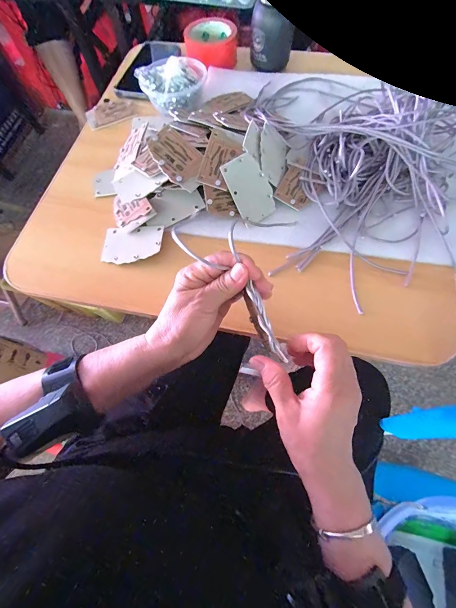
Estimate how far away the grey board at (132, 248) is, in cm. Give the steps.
Endpoints: (102, 248), (161, 244)
Actual size ≈ 8.2 cm
Size in the image = √((161 − 102)² + (248 − 244)²) = 59 px
Focal length ≈ 290 px
Distance = focal length × actual size / size in the image = 290 × 8.2 / 59 = 40.3 cm
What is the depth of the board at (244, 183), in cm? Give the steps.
Endpoints: (234, 158), (265, 219)
Actual size ≈ 9.3 cm
Size in the image = √((265 − 234)² + (219 − 158)²) = 68 px
Distance = focal length × actual size / size in the image = 290 × 9.3 / 68 = 39.7 cm
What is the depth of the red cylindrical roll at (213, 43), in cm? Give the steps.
Endpoints: (184, 42), (237, 42)
Actual size ≈ 10.3 cm
Size in the image = 237 − 184 = 53 px
Distance = focal length × actual size / size in the image = 290 × 10.3 / 53 = 56.4 cm
